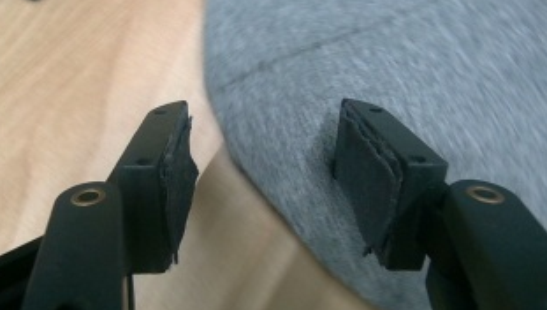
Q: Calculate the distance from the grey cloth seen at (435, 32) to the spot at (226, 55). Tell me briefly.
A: Around 2.7 inches, point to point.
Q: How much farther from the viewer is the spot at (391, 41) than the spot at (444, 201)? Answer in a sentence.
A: Depth difference is 2.1 inches.
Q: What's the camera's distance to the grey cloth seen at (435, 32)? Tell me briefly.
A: Approximately 5.0 inches.
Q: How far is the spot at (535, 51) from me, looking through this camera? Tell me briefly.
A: Roughly 4.9 inches from the viewpoint.
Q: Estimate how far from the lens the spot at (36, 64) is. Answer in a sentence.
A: It's 5.0 inches away.
